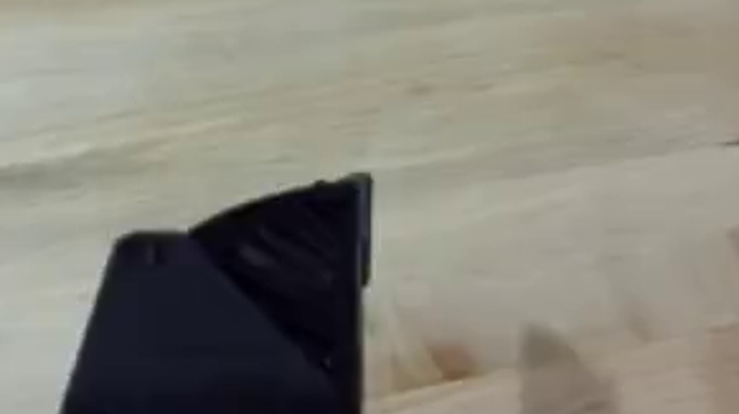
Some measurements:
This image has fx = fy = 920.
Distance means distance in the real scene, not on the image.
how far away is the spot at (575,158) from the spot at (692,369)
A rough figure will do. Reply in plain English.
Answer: Roughly 5 in.
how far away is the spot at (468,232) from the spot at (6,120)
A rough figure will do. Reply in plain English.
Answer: Roughly 9 in.
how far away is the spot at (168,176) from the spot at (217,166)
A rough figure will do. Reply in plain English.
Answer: Roughly 1 in.
